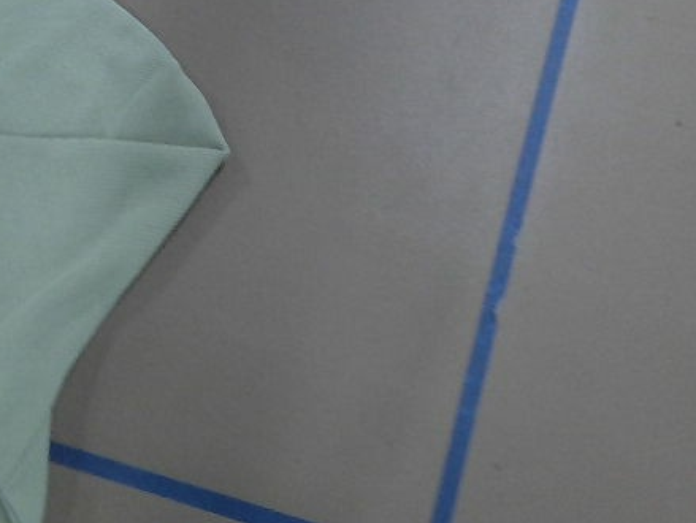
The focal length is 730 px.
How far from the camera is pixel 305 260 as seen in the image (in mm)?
391

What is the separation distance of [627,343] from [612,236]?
5.7cm

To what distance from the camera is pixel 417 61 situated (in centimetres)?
41.5

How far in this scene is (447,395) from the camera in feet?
1.257

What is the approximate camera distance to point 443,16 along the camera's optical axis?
0.421m

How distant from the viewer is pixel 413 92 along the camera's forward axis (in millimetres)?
412

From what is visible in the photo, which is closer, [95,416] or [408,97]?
[95,416]

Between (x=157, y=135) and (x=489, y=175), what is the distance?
183 millimetres

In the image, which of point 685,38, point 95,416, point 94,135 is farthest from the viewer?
point 685,38

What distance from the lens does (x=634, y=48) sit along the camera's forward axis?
1.397 feet

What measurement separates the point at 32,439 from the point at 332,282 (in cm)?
17.2

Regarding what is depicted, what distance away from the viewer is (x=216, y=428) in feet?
1.220

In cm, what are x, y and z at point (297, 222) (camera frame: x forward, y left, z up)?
(39.4, 2.7, 2.1)

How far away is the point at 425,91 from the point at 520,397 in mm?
174

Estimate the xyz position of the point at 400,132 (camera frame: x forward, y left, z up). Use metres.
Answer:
(0.407, -0.029, 0.072)

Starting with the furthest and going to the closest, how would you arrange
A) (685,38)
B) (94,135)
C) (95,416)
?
(685,38) → (94,135) → (95,416)

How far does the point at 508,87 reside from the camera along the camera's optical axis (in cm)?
41.6

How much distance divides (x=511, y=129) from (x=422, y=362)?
0.456 ft

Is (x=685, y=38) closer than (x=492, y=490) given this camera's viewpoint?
No

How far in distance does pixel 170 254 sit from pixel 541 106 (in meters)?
0.221

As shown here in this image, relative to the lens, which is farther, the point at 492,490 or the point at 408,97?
the point at 408,97

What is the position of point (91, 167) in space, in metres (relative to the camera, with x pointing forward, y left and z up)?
(0.391, 0.140, 0.051)

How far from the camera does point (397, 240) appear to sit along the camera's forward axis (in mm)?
396
